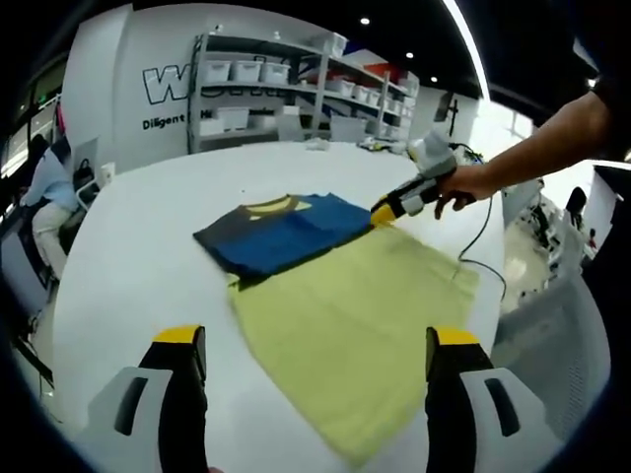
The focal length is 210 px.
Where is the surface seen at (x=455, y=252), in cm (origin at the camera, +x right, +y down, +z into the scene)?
(28.9, 3.5, 38.1)

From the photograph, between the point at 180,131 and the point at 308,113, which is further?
the point at 308,113

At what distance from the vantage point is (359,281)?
28.4 cm

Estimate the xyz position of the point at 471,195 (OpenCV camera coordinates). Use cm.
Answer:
(26.4, -7.0, 28.9)

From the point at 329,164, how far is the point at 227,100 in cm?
219.3

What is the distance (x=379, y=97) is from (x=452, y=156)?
143.97 inches

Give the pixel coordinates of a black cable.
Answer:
(480, 233)

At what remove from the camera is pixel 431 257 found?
0.35 m

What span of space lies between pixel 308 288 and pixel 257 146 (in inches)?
38.61

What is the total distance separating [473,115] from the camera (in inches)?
145.76

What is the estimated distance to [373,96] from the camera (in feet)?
9.46

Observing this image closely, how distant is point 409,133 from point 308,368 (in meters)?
5.78

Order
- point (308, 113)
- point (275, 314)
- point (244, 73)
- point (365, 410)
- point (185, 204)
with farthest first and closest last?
point (308, 113) → point (244, 73) → point (185, 204) → point (275, 314) → point (365, 410)

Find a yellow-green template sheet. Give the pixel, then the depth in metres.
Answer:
(350,304), 0.247 metres

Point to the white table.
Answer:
[137, 257]

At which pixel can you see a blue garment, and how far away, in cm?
(282, 232), 35.2 cm

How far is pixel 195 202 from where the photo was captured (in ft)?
1.37

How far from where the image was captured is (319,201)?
18.83 inches

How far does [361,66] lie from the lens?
10.132ft

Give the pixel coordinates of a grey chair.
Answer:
(553, 336)

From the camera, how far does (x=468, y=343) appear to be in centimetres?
7.6

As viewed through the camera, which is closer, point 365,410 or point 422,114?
point 365,410
